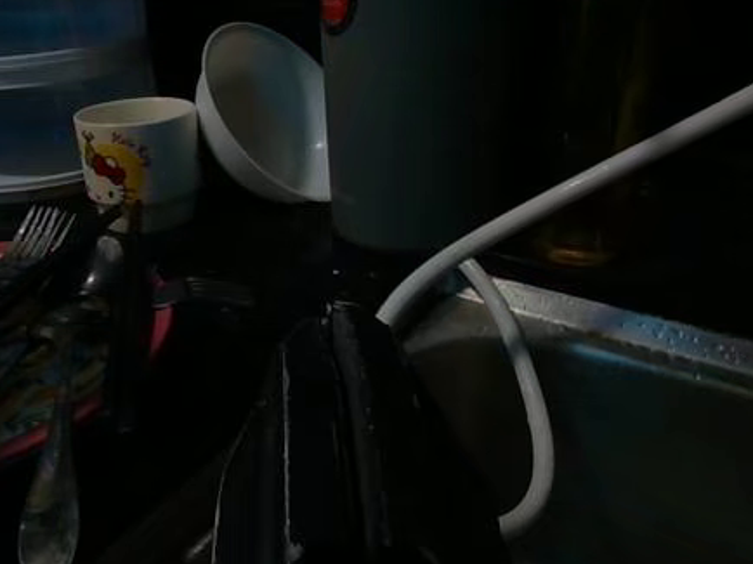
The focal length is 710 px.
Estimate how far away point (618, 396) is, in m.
0.391
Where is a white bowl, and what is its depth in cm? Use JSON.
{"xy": [261, 85], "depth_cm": 54.0}
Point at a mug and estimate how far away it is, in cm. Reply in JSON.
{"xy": [136, 144], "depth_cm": 45.8}
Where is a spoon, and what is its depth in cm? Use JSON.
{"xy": [52, 509], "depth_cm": 21.6}
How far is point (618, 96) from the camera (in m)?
0.382
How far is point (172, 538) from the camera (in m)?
0.273
